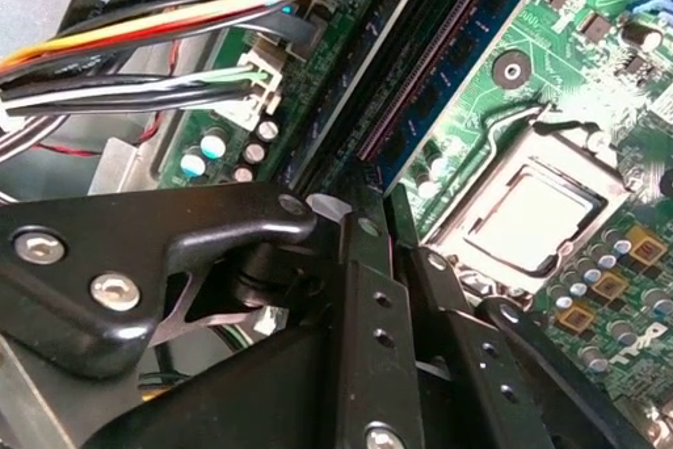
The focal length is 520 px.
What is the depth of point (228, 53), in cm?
15.4
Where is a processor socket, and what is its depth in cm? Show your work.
Pixel: (547, 194)
Opposite edges: (471, 268), (589, 153)
Span in pixels = sqrt((589 - 471)^2 + (268 - 153)^2) = 165 px
Actual span ≈ 5.6 cm
Depth = focal length * actual span / span in pixels = 520 * 5.6 / 165 = 17.6 cm
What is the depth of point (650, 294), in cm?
20.2
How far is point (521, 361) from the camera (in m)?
0.110
